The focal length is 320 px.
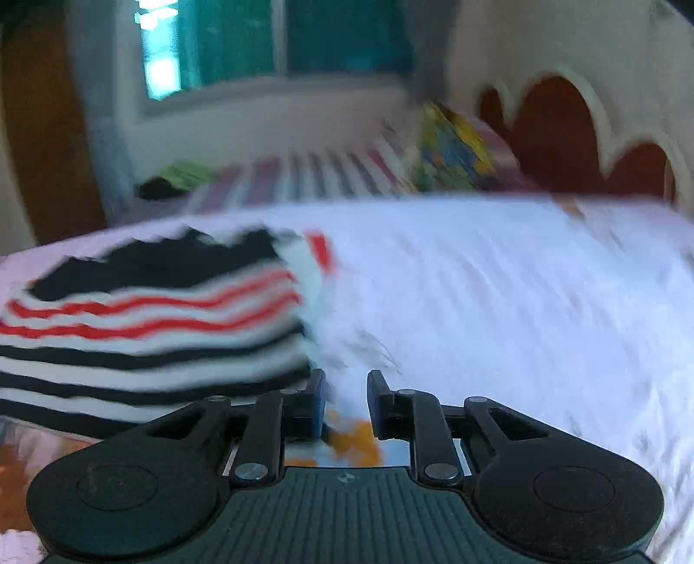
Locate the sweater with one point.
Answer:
(152, 330)

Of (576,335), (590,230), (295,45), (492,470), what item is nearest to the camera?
(492,470)

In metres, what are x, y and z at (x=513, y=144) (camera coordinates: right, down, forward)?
(0.774, -0.739, 1.262)

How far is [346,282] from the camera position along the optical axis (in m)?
0.296

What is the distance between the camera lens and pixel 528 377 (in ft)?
0.704

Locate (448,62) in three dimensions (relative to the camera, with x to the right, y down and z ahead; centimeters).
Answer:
(53.5, -130.2, 135.3)

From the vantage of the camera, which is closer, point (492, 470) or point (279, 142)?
point (492, 470)

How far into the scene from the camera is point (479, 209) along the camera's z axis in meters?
0.447

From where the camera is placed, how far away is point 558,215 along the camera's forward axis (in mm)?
441

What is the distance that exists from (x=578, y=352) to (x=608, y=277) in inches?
6.62

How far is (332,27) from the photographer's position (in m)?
1.255

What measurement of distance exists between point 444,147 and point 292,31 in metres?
1.058

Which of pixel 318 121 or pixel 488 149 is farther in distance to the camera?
pixel 318 121

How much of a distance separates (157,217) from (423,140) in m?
1.101

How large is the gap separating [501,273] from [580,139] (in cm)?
107.0

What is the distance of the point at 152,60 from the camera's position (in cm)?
112.7

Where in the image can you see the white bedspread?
[499,313]

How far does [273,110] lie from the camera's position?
4.772 ft

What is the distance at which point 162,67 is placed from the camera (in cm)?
117.8
